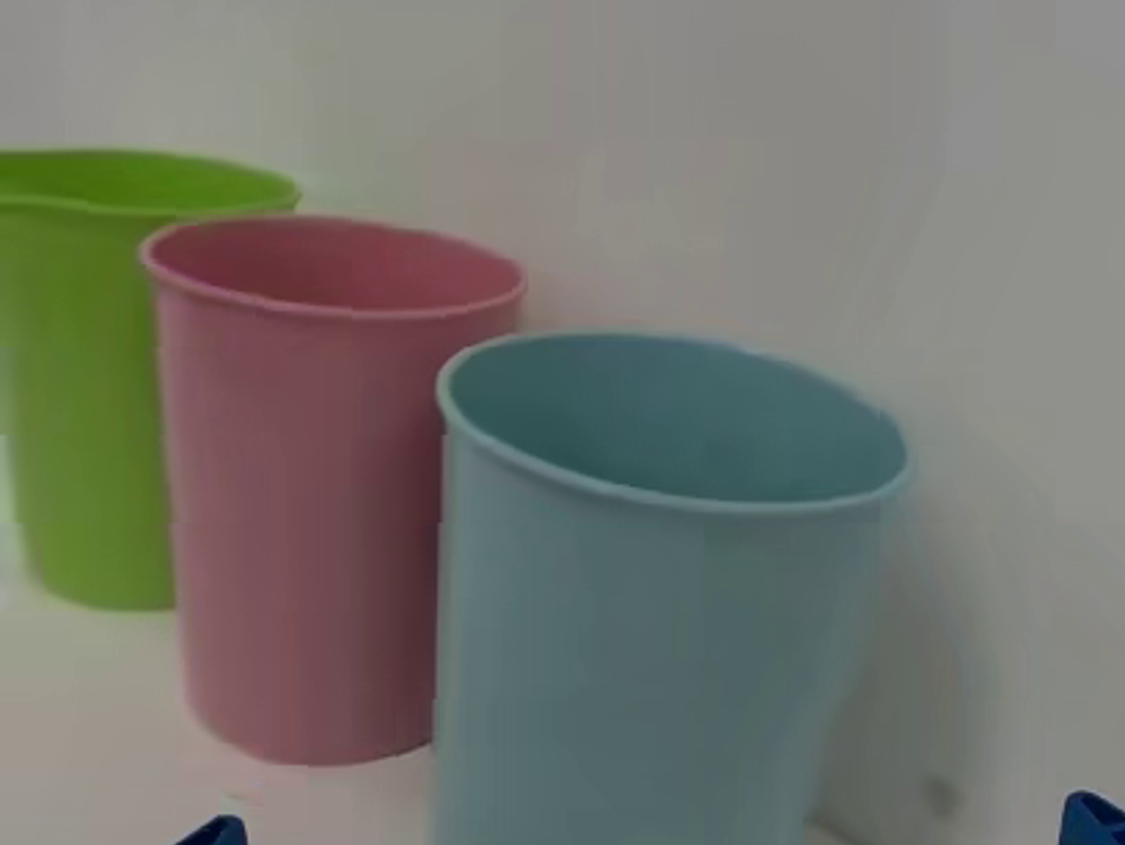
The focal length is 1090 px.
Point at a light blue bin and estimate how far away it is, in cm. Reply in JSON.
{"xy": [645, 717], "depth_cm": 33.8}
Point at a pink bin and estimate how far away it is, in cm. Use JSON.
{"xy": [317, 494], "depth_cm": 44.7}
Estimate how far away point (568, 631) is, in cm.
32.9
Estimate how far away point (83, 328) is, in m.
0.523
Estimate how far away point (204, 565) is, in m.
0.479
